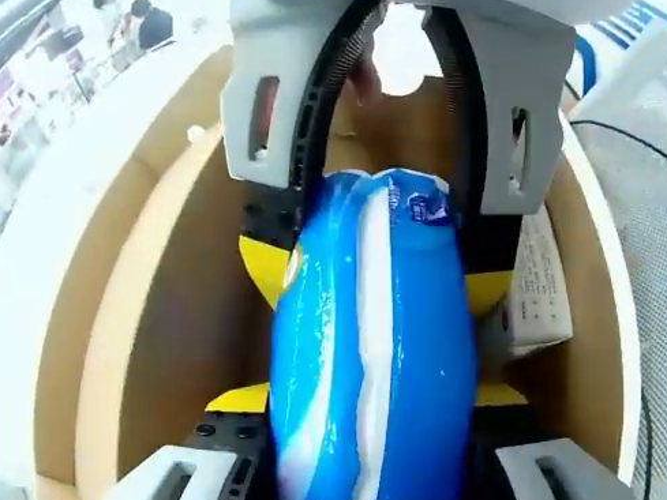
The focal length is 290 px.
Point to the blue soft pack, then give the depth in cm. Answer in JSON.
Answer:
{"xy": [374, 352], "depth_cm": 7.5}

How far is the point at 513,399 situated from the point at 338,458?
0.062 m

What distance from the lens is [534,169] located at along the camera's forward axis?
0.228ft

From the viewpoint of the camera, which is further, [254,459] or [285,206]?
[285,206]

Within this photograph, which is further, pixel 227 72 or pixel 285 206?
pixel 227 72

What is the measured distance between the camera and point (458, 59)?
0.059 m

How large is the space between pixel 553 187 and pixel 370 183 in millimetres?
92

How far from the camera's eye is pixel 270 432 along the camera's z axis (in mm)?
72

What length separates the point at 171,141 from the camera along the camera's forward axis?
19.9 centimetres

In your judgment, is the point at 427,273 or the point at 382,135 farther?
the point at 382,135

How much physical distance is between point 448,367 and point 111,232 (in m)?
0.244

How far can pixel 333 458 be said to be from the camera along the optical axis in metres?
0.060

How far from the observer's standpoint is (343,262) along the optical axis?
9.2 cm

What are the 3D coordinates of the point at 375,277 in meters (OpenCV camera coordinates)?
(0.013, 0.008, 0.087)

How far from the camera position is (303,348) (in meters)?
0.081

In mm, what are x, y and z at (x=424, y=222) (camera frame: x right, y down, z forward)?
(31, -10, 96)

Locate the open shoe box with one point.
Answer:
(115, 352)

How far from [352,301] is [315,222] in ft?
0.099

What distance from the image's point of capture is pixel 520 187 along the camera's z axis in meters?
0.074
